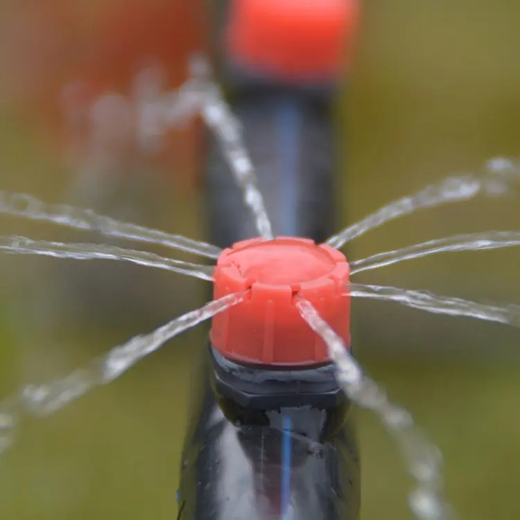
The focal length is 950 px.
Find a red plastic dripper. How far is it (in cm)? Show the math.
Pixel: (276, 300)
Endpoints: (214, 346), (343, 256)
Apparent size = sqrt((343 - 214)^2 + (346 - 256)^2) = 157 px
Actual size: about 1.7 cm
Distance from the camera = focal length * actual size / apparent size = 950 * 1.7 / 157 = 10.3 cm
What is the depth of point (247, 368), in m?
0.104
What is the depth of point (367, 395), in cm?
10.0
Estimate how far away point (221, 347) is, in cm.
10.6
